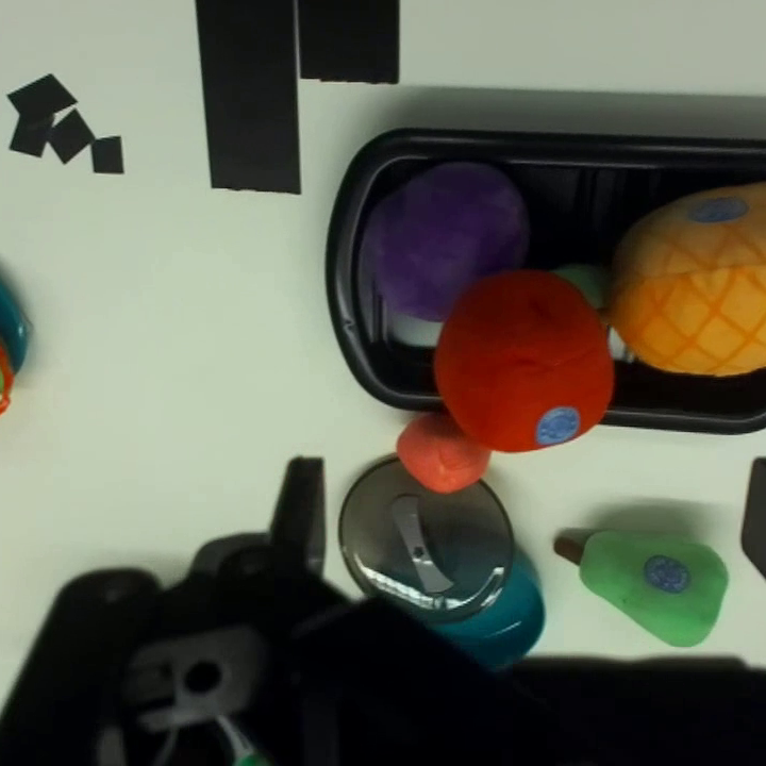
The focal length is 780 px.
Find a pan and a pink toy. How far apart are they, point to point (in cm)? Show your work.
Pan: at (512, 616), depth: about 51.5 cm
Pink toy: at (443, 452), depth: about 41.9 cm
Difference in the image plane: about 12.8 cm
Depth difference = 51.5 - 41.9 = 9.6 cm
Straight-line distance = sqrt(difference in the image plane^2 + depth difference^2) = sqrt(12.8^2 + 9.6^2) = 16.0 cm
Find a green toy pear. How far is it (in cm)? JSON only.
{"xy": [653, 586], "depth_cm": 44.1}
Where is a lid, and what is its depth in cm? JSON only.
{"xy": [430, 548], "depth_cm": 47.1}
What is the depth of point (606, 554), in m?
0.463
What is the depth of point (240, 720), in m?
0.116
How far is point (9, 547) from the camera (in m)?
0.588
